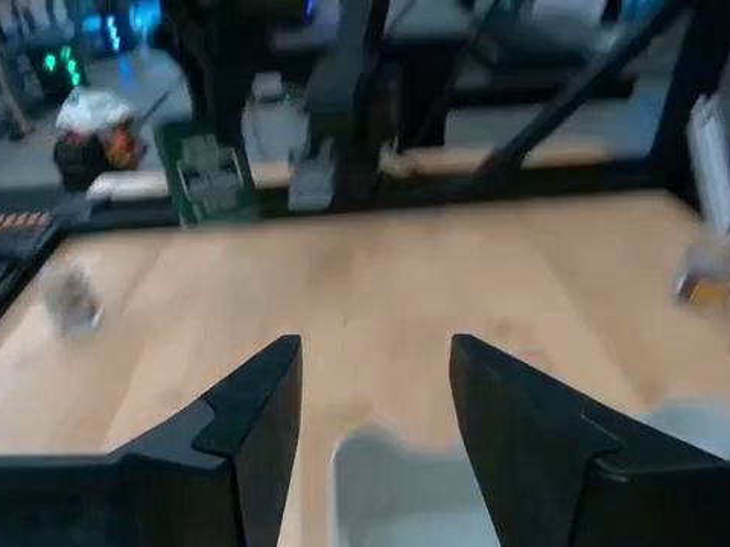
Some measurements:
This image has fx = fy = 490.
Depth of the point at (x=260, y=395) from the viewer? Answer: Approximately 2.9 inches.
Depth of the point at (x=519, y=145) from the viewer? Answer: Approximately 22.2 inches.
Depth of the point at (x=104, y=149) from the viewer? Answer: Approximately 91.4 inches.
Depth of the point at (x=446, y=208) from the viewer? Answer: Approximately 23.3 inches.
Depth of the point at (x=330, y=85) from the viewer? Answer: Approximately 19.7 inches.
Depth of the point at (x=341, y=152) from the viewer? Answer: Approximately 21.9 inches.
